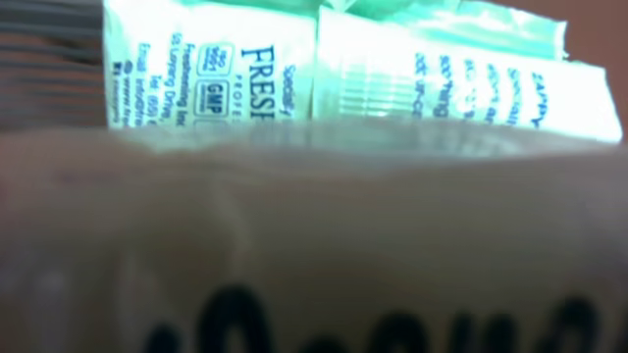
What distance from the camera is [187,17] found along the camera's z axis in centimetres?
8.3

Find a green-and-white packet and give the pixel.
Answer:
[342,68]
